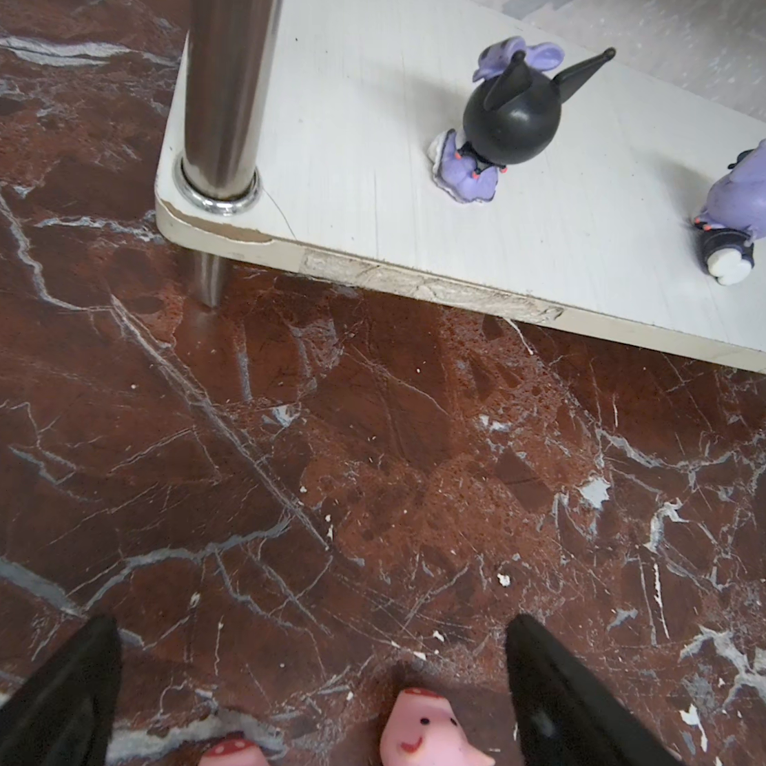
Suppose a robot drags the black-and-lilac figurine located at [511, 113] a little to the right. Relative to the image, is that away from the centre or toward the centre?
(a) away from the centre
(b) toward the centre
(a) away from the centre
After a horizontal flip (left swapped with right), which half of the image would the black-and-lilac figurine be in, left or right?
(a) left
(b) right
(a) left
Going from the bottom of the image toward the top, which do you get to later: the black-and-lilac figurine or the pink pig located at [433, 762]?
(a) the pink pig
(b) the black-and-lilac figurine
(b) the black-and-lilac figurine
